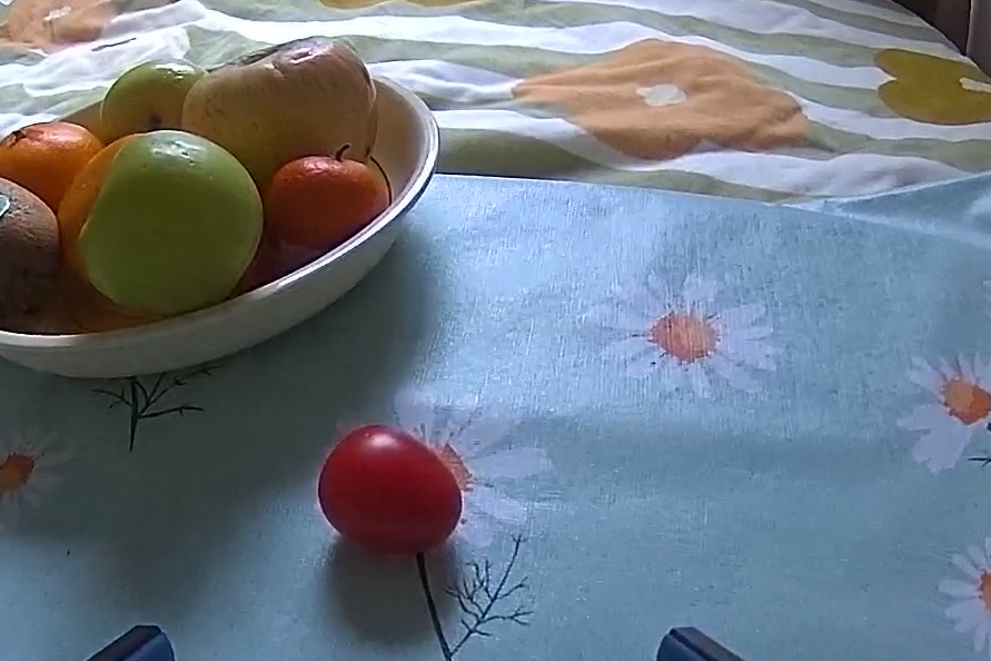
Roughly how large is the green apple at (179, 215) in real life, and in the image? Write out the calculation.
Real size ≈ 5.2 cm
Edges: (136, 313), (212, 143)
Apparent size = √((212 − 136)² + (313 − 143)²) = 186 px
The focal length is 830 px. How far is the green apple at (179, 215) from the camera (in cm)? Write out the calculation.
Depth = focal length × real size ÷ apparent size = 830 × 5.2 ÷ 186 = 23.2 cm
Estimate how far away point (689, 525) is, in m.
0.208
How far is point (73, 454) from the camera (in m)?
0.245
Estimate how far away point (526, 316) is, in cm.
26.8
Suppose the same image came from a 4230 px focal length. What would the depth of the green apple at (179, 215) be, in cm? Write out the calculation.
Depth = focal length × real size ÷ apparent size = 4230 × 5.2 ÷ 186 = 118.3 cm
